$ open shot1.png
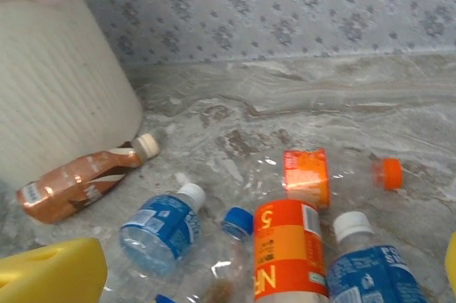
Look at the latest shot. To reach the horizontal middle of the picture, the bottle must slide right.
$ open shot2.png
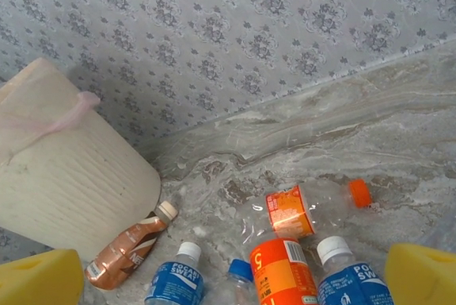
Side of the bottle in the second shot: right.
